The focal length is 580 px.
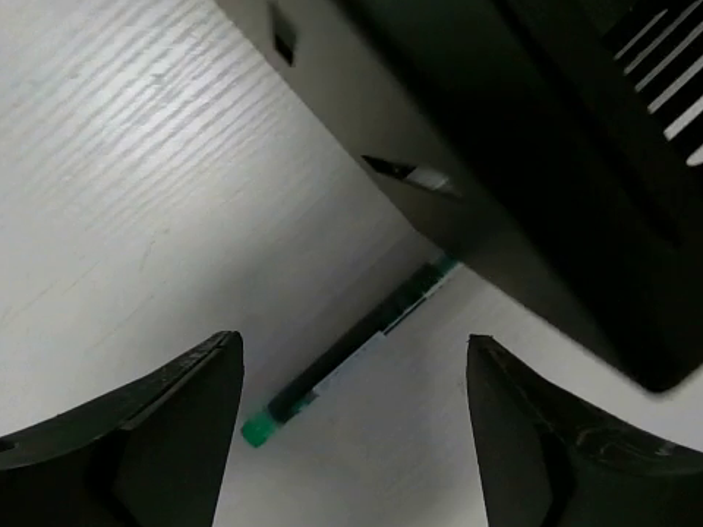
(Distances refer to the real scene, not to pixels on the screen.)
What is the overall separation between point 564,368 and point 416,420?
0.193 ft

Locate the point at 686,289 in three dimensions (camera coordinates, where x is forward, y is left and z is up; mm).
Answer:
(64, -38, -3)

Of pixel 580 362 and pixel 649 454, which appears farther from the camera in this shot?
pixel 580 362

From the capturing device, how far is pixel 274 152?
0.599 ft

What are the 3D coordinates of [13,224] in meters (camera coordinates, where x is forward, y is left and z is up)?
(0.178, 0.103, 0.012)

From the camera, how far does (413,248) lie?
0.194m

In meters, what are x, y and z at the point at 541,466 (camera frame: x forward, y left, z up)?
(0.081, -0.027, -0.029)

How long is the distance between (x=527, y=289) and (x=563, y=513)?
0.033 m

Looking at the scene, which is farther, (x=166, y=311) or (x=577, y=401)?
(x=166, y=311)

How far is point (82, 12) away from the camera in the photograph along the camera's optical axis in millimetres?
168

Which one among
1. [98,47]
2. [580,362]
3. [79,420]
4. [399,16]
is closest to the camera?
[399,16]

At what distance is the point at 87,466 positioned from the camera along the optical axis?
7.1 cm

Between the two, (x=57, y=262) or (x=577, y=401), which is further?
(x=57, y=262)

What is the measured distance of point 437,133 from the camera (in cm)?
6.4

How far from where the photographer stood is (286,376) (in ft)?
0.649

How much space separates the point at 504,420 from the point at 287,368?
4.17 inches

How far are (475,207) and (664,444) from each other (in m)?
0.042

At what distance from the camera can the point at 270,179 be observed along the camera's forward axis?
184 mm

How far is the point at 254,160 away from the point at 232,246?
2.8 cm

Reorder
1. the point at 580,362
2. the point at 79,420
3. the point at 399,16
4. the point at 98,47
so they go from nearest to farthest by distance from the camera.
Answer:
the point at 399,16 → the point at 79,420 → the point at 98,47 → the point at 580,362

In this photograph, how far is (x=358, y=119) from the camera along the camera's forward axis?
0.107 metres

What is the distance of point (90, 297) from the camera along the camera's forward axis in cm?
18.5

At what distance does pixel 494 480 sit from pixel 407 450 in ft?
0.327
